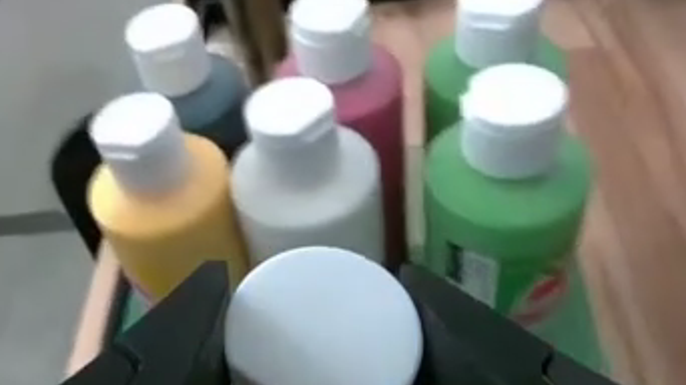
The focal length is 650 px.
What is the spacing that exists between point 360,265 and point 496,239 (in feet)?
0.39

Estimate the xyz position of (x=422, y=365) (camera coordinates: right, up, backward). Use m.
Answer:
(0.011, -0.024, -0.092)

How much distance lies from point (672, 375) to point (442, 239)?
0.505 ft

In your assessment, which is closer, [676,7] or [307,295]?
[307,295]

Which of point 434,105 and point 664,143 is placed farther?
point 664,143

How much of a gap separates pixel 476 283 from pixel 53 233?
1.56 metres

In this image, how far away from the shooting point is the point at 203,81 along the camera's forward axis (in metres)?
0.24

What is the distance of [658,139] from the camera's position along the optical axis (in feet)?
1.31

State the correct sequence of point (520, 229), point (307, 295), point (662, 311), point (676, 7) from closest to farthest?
point (307, 295) → point (520, 229) → point (662, 311) → point (676, 7)

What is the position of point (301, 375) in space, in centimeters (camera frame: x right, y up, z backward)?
(-0.5, -2.3, -8.3)

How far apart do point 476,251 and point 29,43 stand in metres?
2.40

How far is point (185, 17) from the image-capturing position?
23.3 centimetres

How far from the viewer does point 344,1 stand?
228 millimetres

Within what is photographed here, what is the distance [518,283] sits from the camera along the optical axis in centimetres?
21.7

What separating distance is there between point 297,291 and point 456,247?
0.13m

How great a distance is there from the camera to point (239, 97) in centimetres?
24.8

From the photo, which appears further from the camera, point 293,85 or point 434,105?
point 434,105

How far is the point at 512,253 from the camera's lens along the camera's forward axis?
0.20 metres

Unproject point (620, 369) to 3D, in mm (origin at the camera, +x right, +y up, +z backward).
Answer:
(122, -79, -307)

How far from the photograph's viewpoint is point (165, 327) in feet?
0.26

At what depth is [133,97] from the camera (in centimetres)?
20.5

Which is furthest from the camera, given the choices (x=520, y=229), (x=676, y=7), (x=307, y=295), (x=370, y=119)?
(x=676, y=7)

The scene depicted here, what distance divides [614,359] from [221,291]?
0.27 meters
